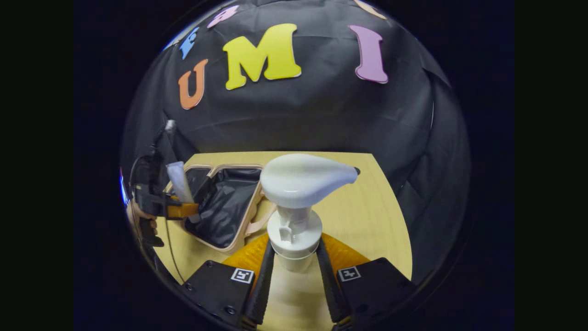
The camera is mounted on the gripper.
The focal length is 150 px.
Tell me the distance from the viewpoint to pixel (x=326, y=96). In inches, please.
I'd say 20.4 in.

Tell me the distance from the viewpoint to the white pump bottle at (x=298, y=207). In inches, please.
I'd say 3.0 in.

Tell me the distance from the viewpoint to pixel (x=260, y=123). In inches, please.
I'd say 25.5 in.

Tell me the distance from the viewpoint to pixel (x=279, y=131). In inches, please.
I'd say 26.2 in.

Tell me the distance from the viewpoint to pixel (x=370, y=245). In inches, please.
I'd say 12.3 in.

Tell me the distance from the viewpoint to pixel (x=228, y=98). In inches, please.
I'd say 21.8 in.

